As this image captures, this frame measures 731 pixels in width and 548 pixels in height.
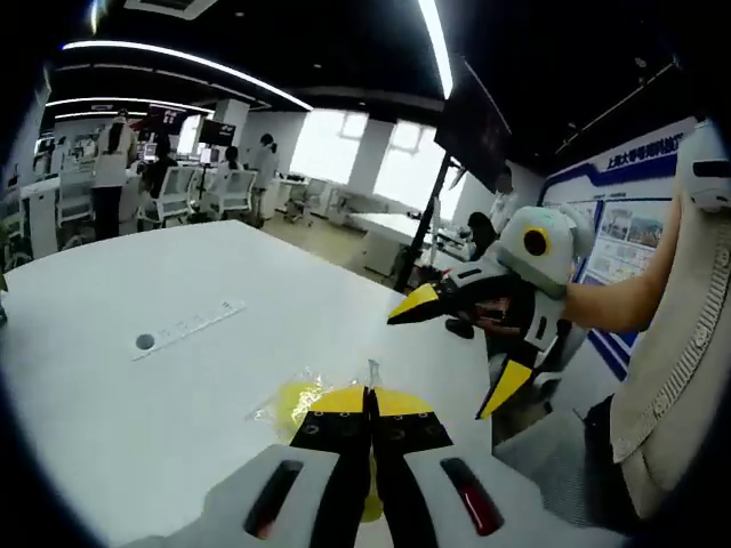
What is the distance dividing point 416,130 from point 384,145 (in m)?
0.770

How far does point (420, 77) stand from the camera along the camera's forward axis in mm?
2742

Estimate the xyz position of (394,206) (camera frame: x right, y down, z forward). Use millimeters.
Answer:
(513, -1411, 4819)

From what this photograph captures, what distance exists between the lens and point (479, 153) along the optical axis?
0.826 metres

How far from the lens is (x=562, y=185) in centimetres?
268.3

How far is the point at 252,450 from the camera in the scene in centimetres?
21.9

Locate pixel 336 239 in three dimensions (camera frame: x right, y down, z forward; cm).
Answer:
(-59.2, -63.4, 425.7)

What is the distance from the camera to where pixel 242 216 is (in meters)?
3.297

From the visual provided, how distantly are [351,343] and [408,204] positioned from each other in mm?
4665

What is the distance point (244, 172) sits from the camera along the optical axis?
2.521 metres

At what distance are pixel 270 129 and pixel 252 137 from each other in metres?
0.617

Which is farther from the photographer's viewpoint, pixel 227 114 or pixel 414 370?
pixel 227 114

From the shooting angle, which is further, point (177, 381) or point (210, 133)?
point (210, 133)

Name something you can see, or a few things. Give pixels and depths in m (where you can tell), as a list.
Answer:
- yellow silicone block [290, 402]: 0.280 m
- round cable port [145, 340]
- long flat strip [189, 325]: 0.366 m

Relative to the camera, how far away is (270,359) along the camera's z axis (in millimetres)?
385

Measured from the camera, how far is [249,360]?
36.3cm

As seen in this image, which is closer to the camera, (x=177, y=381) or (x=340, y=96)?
(x=177, y=381)

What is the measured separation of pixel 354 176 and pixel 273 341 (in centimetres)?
508.0
